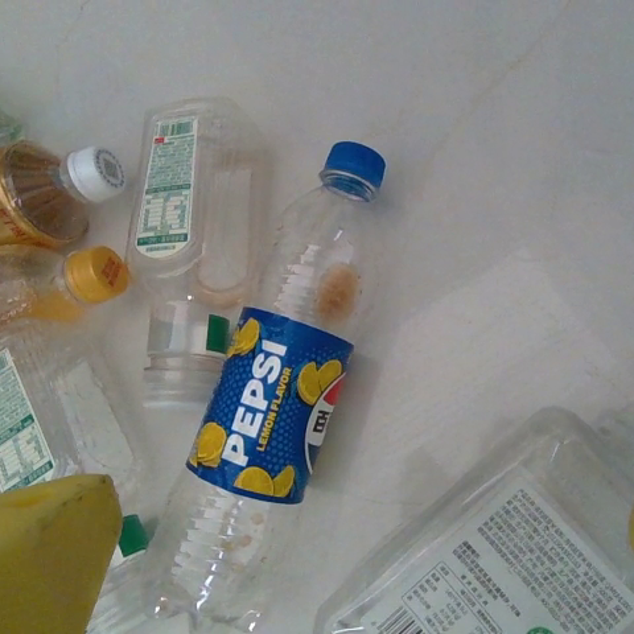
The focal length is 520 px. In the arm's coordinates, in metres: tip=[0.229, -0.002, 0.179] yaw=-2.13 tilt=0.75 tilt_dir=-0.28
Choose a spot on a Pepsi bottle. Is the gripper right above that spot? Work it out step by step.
Pepsi bottle: pixel (278, 410)
Spot straight below the gripper: (456, 471)
Gap right in the picture ≈ -0.069 m
Gap up in the picture ≈ 0.025 m
Picture right, in the arm's axes = (cos(yaw), sin(yaw)) = (cos(-2.13), sin(-2.13)) = (-0.531, -0.848)
Picture up, in the arm's axes = (-sin(yaw), cos(yaw)) = (0.848, -0.531)
Move = gap right × picture right + gap up × picture up = -0.069 × (-0.531, -0.848) + 0.025 × (0.848, -0.531) = (0.058, 0.045) m
Target = tip + move = (0.229, -0.002) + (0.058, 0.045) = (0.287, 0.043) m
Length of the move = √(0.058² + 0.045²) = 0.073 m
Lined up (within 0.02 m)? 0.073 ≥ 0.02, so no
